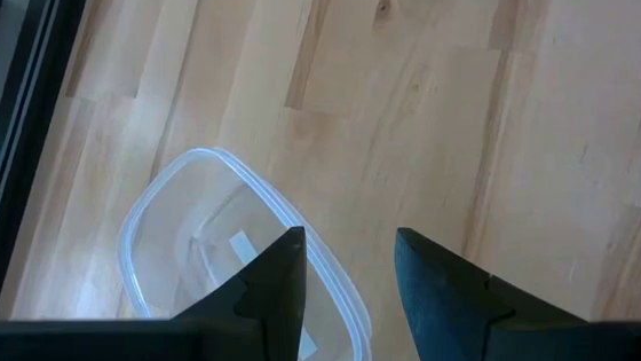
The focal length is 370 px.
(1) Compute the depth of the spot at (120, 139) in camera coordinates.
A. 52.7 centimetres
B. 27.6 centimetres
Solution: B. 27.6 centimetres
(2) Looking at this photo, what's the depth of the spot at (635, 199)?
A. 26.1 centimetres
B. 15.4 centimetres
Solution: B. 15.4 centimetres
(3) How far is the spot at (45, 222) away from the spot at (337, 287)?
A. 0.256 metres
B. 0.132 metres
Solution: A. 0.256 metres
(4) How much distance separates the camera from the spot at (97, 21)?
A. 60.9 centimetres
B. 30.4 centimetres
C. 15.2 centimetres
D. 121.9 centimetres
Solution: B. 30.4 centimetres
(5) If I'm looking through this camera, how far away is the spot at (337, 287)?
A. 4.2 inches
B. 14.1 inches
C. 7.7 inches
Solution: C. 7.7 inches
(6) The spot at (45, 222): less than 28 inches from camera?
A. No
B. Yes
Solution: B. Yes
